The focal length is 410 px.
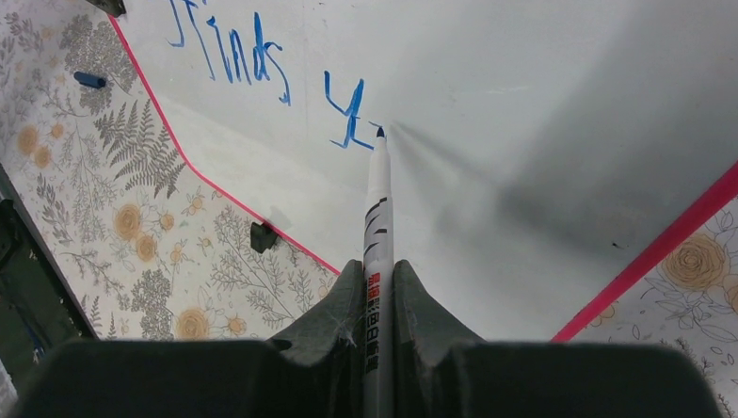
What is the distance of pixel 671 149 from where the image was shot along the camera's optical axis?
0.111m

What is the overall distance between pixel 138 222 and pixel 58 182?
0.479 feet

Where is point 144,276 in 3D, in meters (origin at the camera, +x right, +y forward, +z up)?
(-0.242, 0.442, -0.073)

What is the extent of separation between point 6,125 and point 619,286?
723mm

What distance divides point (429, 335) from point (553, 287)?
12.5cm

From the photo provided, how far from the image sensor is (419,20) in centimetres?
13.8

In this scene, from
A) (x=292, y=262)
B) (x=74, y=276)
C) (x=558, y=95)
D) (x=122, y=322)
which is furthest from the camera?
(x=74, y=276)

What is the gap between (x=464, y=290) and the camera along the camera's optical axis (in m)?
0.231

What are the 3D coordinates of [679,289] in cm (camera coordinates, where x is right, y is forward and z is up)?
(21.4, 26.9, -5.5)

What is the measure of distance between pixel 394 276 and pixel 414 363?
2.44 inches

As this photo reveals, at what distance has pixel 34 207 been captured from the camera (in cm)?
51.8

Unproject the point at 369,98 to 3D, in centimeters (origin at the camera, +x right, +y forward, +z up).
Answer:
(0.0, 17.7, 4.8)

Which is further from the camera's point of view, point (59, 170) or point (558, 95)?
point (59, 170)

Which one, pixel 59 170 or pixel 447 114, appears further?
pixel 59 170

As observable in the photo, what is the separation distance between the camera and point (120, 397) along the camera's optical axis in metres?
0.030

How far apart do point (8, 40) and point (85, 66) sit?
166 mm

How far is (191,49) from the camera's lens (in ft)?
0.806

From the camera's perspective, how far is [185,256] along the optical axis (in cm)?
42.5

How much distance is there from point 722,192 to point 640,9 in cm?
5.5

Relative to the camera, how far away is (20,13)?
57.2 cm

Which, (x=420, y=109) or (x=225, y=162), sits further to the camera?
(x=225, y=162)

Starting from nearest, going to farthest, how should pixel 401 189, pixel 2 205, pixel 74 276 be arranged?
pixel 401 189 → pixel 74 276 → pixel 2 205

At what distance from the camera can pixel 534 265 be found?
0.179 m
